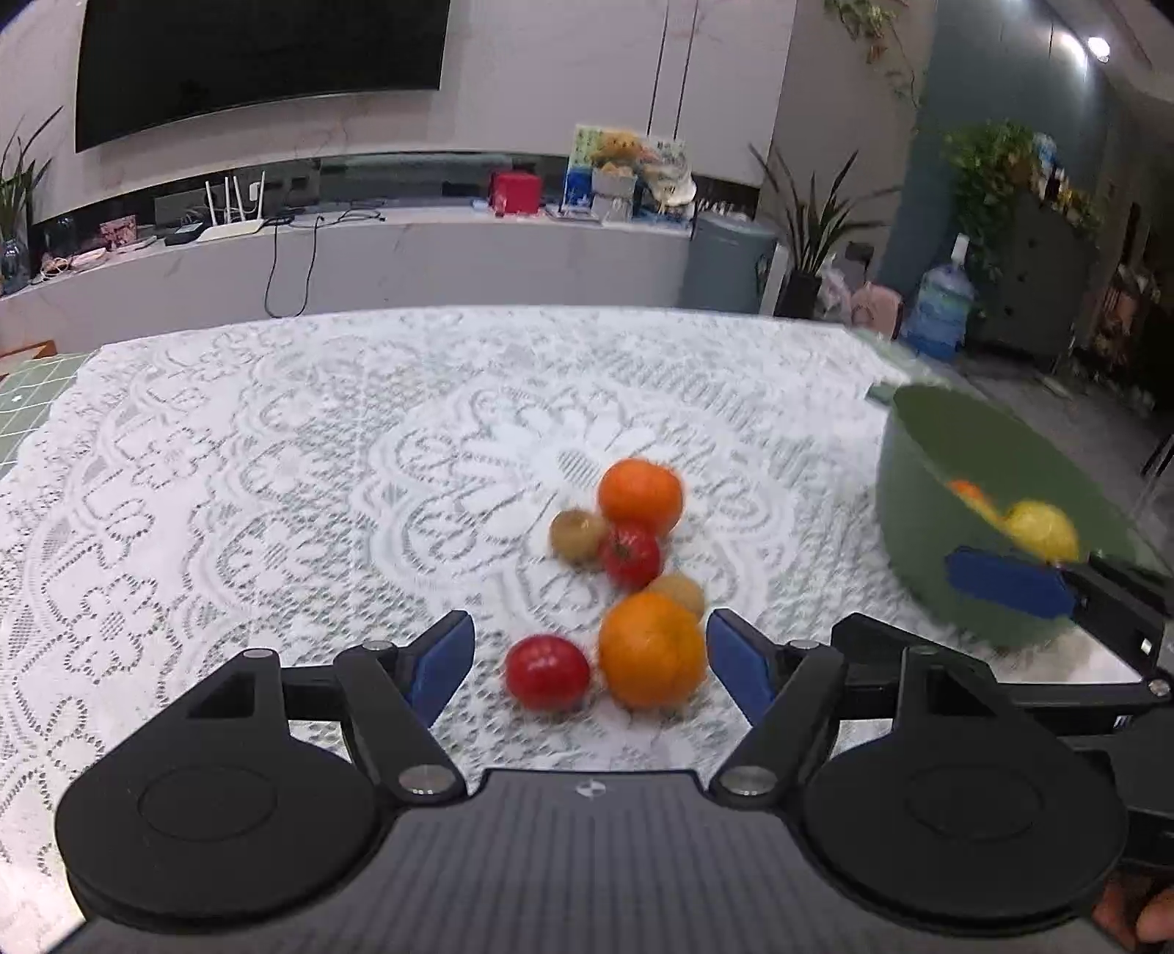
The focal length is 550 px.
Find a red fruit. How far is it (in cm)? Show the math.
Position in the image: (548, 671)
Opposite edges: (505, 672), (590, 672)
Span in pixels = 590 - 505 = 85 px
Actual span ≈ 3.2 cm
Distance from the camera = focal length · actual span / span in pixels = 550 · 3.2 / 85 = 20.7 cm
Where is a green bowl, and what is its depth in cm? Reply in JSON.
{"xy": [943, 435], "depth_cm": 33.9}
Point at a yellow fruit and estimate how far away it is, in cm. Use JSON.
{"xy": [1041, 528], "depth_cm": 25.5}
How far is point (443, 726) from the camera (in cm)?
19.0
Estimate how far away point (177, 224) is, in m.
1.234
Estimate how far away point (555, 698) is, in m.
0.192
